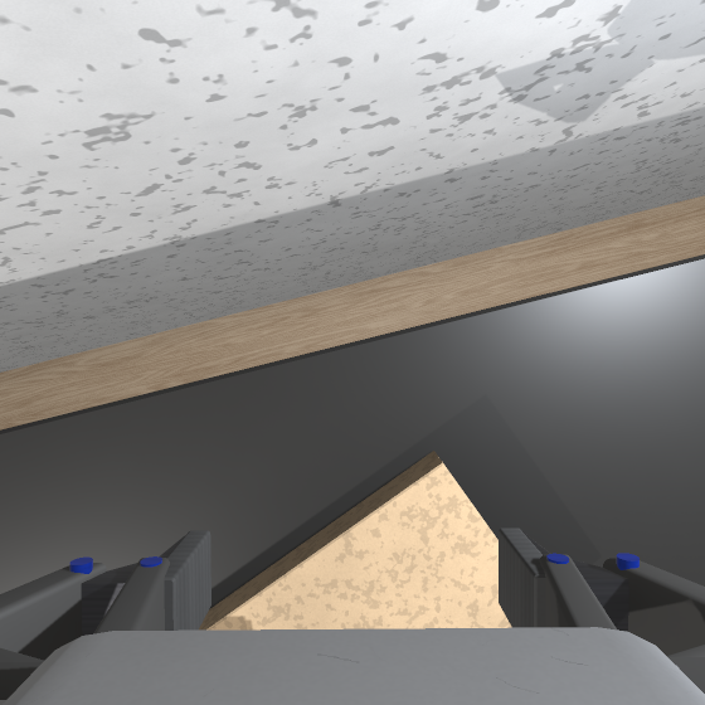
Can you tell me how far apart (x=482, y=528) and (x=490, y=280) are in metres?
0.74

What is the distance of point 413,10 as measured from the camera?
0.598 feet

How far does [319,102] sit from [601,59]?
13.7 centimetres

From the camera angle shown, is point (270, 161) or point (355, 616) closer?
point (355, 616)

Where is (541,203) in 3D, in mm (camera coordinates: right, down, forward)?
(206, -162, 605)

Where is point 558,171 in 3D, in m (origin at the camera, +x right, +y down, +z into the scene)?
(0.175, -0.153, 0.472)

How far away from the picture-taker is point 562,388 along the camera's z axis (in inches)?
9.85

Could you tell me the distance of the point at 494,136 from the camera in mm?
334

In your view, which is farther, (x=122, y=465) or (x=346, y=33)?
(x=122, y=465)

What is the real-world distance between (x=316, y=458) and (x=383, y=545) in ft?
0.16

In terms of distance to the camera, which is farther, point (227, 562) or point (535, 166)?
point (535, 166)

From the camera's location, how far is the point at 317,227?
45.5 cm

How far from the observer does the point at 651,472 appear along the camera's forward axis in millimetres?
250

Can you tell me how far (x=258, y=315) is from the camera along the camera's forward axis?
3.038 ft

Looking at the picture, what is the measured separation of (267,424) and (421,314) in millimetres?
694

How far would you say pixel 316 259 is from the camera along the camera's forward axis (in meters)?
0.61

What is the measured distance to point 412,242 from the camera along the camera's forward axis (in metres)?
0.65
